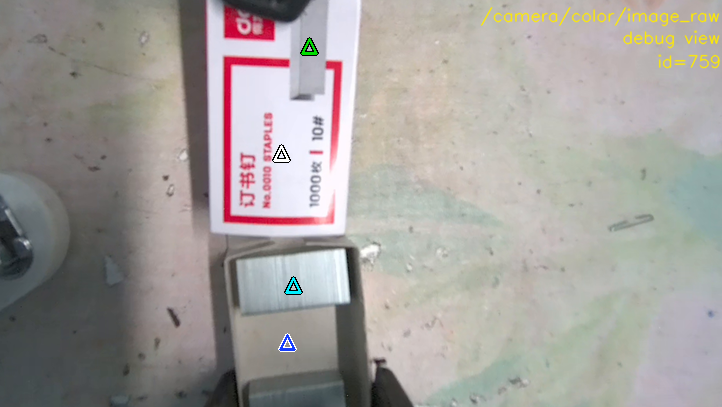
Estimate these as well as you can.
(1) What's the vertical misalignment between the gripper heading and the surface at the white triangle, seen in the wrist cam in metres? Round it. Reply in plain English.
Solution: In tool coordinates, the vertical delta from the gripper's pointing axis to the surface at the white triangle is 0.05 m up.
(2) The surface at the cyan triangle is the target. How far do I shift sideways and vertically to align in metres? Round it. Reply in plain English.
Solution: Depth aside, aligning with the surface at the cyan triangle needs a move of 0.00 m left and 0.03 m up.
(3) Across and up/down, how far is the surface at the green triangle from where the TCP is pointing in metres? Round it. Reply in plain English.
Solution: To face the surface at the green triangle head-on, the hand should translate 0.00 m right and 0.07 m up.
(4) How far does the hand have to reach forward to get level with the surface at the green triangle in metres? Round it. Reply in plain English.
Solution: The along-axis distance from the fingertips to the surface at the green triangle works out to 0.02 m.
